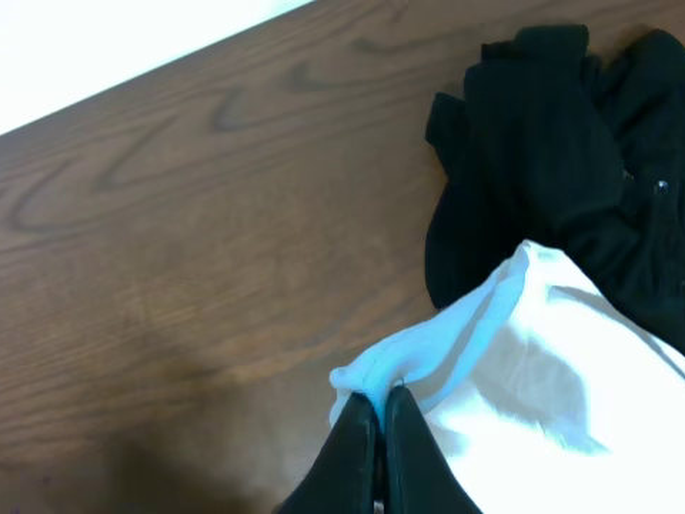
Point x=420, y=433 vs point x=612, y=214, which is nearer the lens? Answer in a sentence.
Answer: That's point x=420, y=433.
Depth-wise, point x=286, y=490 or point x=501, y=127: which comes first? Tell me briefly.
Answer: Should be point x=501, y=127.
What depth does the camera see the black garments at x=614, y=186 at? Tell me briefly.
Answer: 30.7 centimetres.
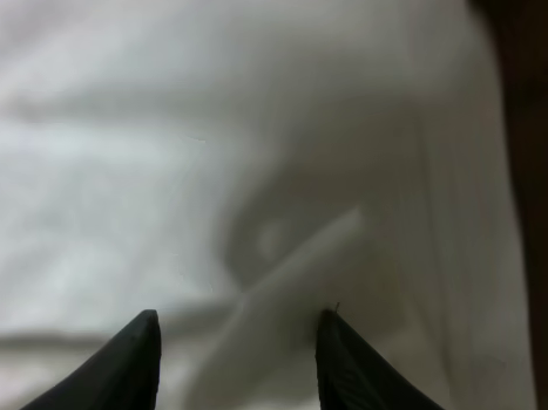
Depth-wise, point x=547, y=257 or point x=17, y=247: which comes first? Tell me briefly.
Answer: Should be point x=547, y=257.
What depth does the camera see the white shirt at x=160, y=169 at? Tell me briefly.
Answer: 13.2 centimetres.
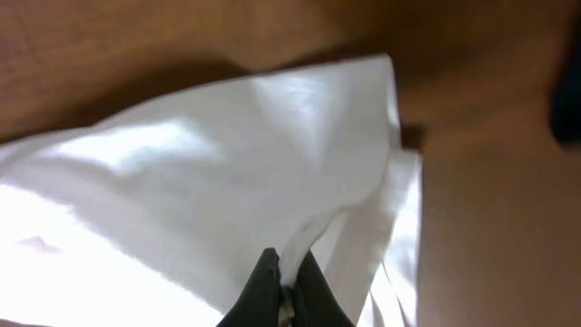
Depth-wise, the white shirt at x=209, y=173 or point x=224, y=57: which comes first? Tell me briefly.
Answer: Should be point x=224, y=57.
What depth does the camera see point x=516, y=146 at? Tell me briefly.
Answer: 13.0 centimetres.
